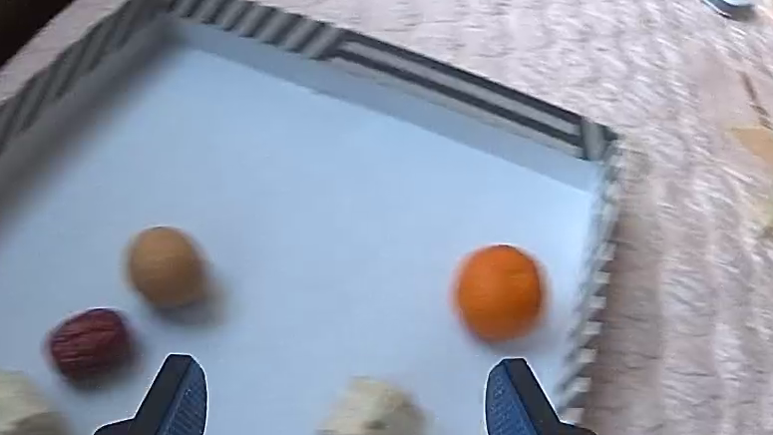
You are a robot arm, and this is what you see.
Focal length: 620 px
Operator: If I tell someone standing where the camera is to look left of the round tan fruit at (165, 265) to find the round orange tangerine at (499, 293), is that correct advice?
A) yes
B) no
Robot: B
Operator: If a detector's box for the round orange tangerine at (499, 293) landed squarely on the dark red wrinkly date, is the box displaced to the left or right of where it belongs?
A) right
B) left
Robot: B
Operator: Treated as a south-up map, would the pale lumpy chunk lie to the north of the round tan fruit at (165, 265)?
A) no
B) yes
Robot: B
